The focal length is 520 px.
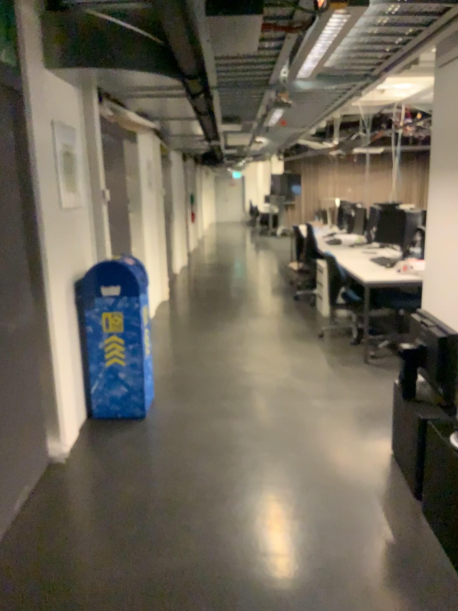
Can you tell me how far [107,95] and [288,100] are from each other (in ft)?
4.29

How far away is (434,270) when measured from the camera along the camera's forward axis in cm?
349

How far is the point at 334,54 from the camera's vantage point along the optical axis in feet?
8.16

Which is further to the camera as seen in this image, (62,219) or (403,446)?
(62,219)

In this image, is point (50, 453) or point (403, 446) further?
point (50, 453)

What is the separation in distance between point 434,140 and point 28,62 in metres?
2.26

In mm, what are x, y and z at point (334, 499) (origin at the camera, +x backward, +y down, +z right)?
(-2533, 982, 520)

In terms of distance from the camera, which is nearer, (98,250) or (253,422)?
(253,422)

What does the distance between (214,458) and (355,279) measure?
2482 mm

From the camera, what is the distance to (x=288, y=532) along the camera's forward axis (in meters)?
2.30

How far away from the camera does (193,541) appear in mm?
2254

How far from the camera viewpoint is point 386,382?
406cm

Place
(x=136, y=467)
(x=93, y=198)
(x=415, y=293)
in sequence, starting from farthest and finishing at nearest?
(x=415, y=293) → (x=93, y=198) → (x=136, y=467)

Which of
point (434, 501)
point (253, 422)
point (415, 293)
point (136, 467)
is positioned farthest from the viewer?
point (415, 293)

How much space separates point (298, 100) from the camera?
3.56 metres

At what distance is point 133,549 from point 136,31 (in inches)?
107

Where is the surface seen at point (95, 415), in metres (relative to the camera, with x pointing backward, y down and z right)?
(-3.49, 0.79, -0.90)

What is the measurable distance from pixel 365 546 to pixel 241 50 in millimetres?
2085

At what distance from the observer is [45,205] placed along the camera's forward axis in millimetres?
2783

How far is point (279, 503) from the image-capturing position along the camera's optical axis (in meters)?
2.51

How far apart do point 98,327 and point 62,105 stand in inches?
54.5

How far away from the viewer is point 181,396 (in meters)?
3.84

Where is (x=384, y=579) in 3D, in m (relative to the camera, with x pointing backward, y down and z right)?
(-2.01, 1.10, 0.61)
